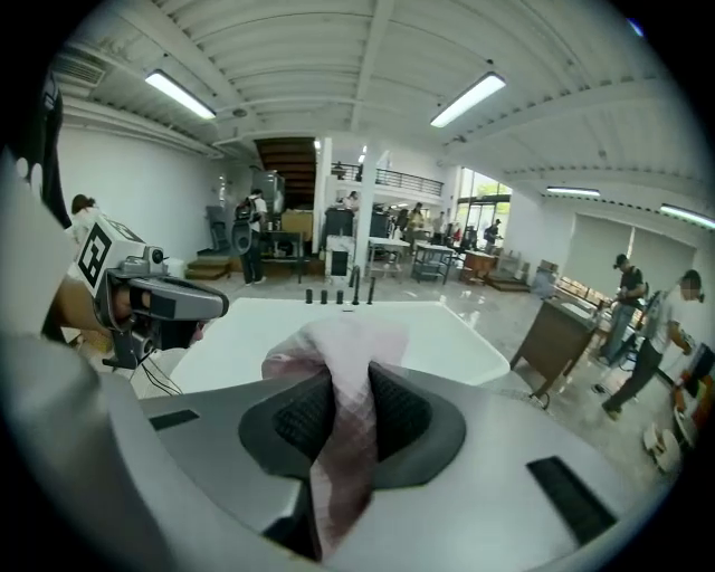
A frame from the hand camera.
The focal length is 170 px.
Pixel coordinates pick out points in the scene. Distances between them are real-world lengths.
I'd like to know the distance between the spot at [366, 133] and the spot at [383, 246].
=> The distance is about 7.0 ft.
What's the camera's distance to the spot at [246, 279]?
=> Looks like 8.3 ft.
Please report the distance between the lens and the spot at [348, 234].
=> Roughly 11.1 ft.
From where this photo was taken, how far away is the spot at [366, 133]?
=> 8.0 ft from the camera.
Report the depth value at the spot at [291, 297].
=> Maybe 7.5 ft.
I want to know how far the spot at [383, 246] is from the camera.
=> The camera is 10.2 ft from the spot at [383, 246].
Distance from the spot at [291, 297] to the spot at [488, 308]?
=> Roughly 10.7 ft.
depth of the spot at [411, 278]
=> 11.9 ft or so.
